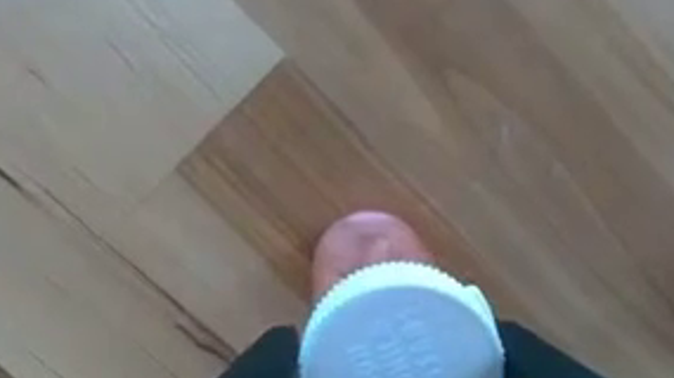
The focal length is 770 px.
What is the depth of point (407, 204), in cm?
15.3
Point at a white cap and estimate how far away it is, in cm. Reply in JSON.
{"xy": [400, 353], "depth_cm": 9.1}
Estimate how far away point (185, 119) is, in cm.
15.0
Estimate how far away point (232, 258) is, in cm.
15.6
